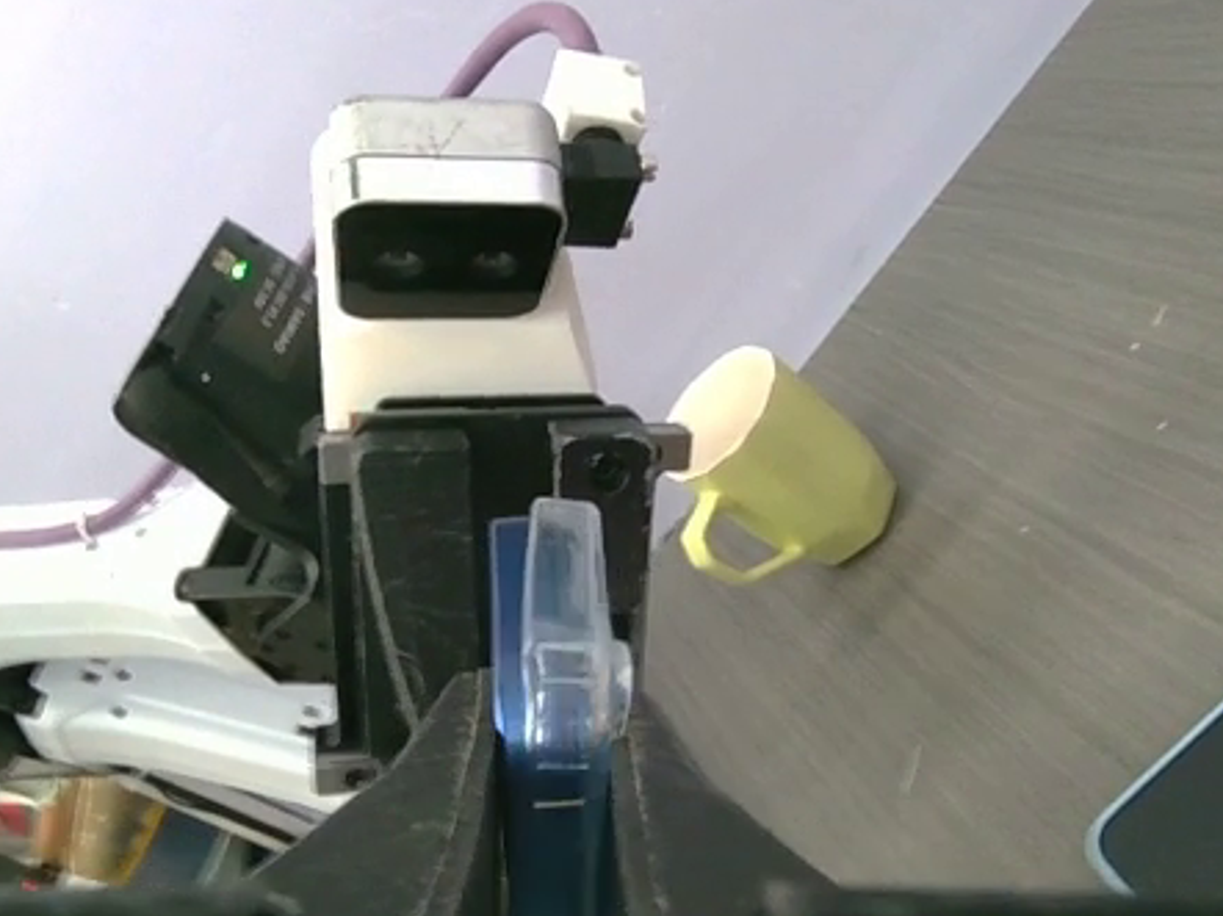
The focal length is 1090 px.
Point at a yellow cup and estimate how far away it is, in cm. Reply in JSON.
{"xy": [778, 463], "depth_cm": 53.6}
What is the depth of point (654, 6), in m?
0.68
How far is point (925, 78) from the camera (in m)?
0.73
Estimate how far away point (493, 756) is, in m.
0.11
